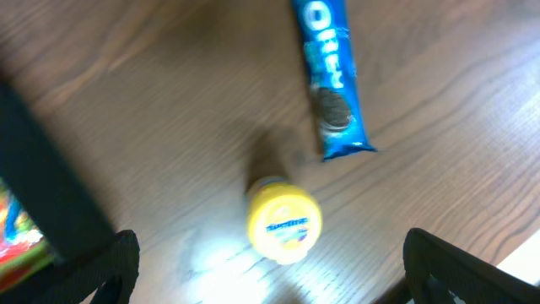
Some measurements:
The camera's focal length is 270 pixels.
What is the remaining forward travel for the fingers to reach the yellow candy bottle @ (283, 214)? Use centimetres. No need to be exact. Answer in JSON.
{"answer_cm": 9}
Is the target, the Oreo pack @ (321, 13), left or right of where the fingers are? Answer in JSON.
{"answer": "right"}
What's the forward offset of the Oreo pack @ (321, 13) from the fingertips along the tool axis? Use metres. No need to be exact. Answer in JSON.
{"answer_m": 0.22}
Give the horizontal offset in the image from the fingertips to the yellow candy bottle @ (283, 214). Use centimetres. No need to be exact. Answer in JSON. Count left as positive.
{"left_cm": -1}
